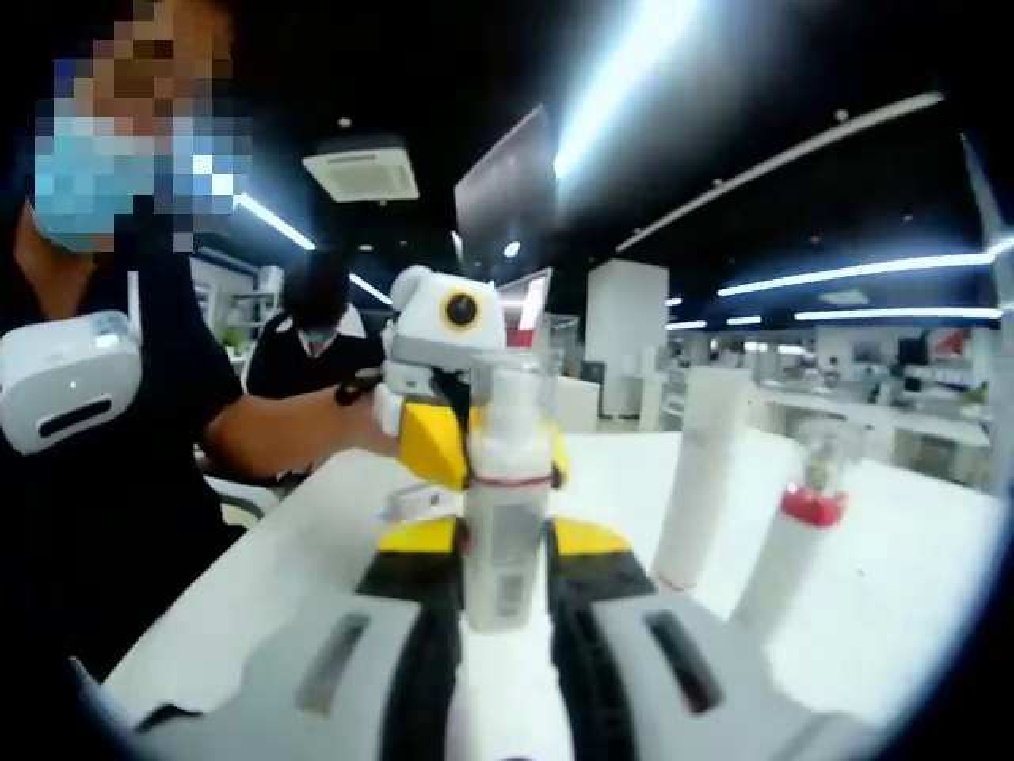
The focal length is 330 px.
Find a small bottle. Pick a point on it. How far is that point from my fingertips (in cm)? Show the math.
Where the fingertips would meet: at (533, 511), depth ≈ 12.8 cm
Small bottle: at (509, 428), depth ≈ 10.5 cm
Forward = object depth - fingertip depth = 10.5 - 12.8 = -2.3 cm
Right of the fingertips ≈ -1.0 cm
Down from the fingertips ≈ -3.8 cm
Total distance = sqrt(forward^2 + right^2 + down^2) = sqrt((-2.3)^2 + (-1.0)^2 + (-3.8)^2) = 4.6 cm
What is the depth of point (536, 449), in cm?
10.6
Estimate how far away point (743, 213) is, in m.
2.725
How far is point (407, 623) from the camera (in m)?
0.054
